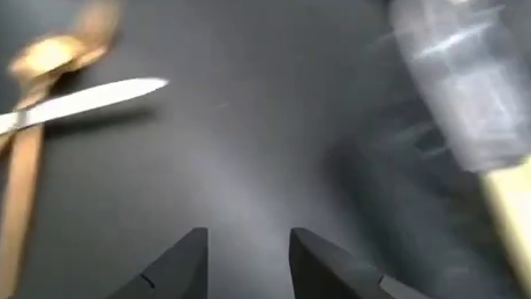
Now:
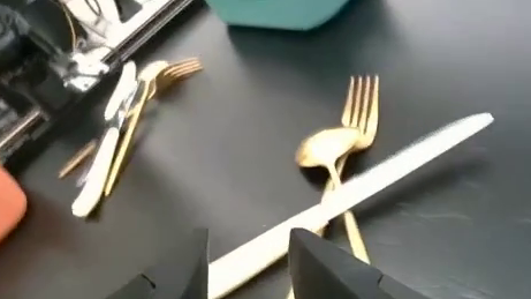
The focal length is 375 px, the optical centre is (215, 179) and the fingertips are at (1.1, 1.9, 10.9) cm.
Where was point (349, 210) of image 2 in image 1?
[41, 124]
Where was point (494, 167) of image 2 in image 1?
[170, 117]
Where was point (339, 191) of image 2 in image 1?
[38, 105]
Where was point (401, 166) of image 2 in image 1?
[100, 98]
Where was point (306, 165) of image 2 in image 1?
[12, 74]
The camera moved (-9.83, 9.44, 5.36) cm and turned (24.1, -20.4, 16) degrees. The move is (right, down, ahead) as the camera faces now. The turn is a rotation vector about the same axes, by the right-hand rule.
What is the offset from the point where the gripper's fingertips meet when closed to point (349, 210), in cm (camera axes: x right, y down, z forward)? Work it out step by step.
Same point in image 1: (41, 124)
Lens distortion: small
With the camera's turn undone = (41, 124) rotated by (-24.1, 20.4, -16) degrees = (195, 313)
Parallax in x = 195 − 349 = -154 px
Pixels from centre = 195 − 215 = -20 px
Depth = (focal length × move right − pixels from centre × move ahead) ÷ parallax = (375 × (-9.83) − (-20) × 5.36) ÷ (-154) = (-3686.25 − (-107.2)) ÷ (-154) = -3579.05 ÷ (-154) = 23.2 cm
Right of the camera = (x − centre x) × depth ÷ focal length = (349 − 215) × 23.2 ÷ 375 = 8.3 cm
Down from the camera = (y − centre y) × depth ÷ focal length = (210 − 179) × 23.2 ÷ 375 = 1.9 cm
Offset = (right, down, depth) − fingertips = (8.3, 1.9, 23.2) − (1.1, 1.9, 10.9) = (7.2, 0.0, 12.3) cm
Is that point where the fingertips would close? no
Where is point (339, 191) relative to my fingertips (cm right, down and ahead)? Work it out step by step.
Same point in image 1: (38, 105)
Lens distortion: small
With the camera's turn undone = (38, 105) rotated by (-24.1, 20.4, -16) degrees = (190, 295)
Parallax in x = 190 − 339 = -149 px
Pixels from centre = 190 − 215 = -25 px
Depth = (focal length × move right − pixels from centre × move ahead) ÷ parallax = (375 × (-9.83) − (-25) × 5.36) ÷ (-149) = (-3686.25 − (-134)) ÷ (-149) = -3552.25 ÷ (-149) = 23.8 cm
Right of the camera = (x − centre x) × depth ÷ focal length = (339 − 215) × 23.8 ÷ 375 = 7.9 cm
Down from the camera = (y − centre y) × depth ÷ focal length = (191 − 179) × 23.8 ÷ 375 = 0.8 cm
Offset = (right, down, depth) − fingertips = (7.9, 0.8, 23.8) − (1.1, 1.9, 10.9) = (6.8, -1.1, 12.9) cm
Is that point where the fingertips would close? no
